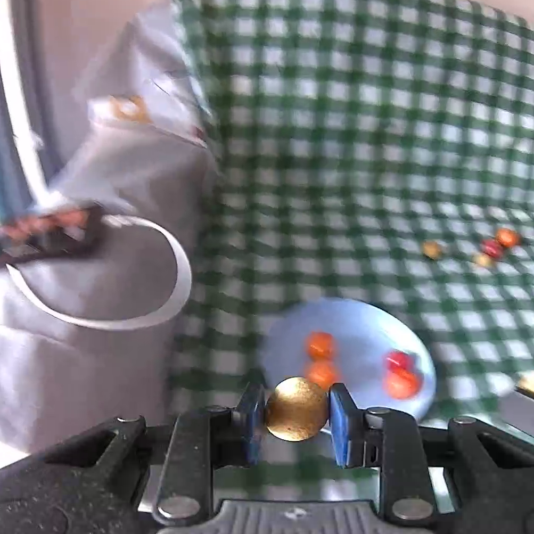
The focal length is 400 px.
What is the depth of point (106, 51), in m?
0.556
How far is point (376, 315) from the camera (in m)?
0.497
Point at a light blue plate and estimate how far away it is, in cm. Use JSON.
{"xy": [362, 325], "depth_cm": 49.6}
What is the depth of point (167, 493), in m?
0.063
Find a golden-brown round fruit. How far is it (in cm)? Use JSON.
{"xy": [296, 410], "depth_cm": 13.1}
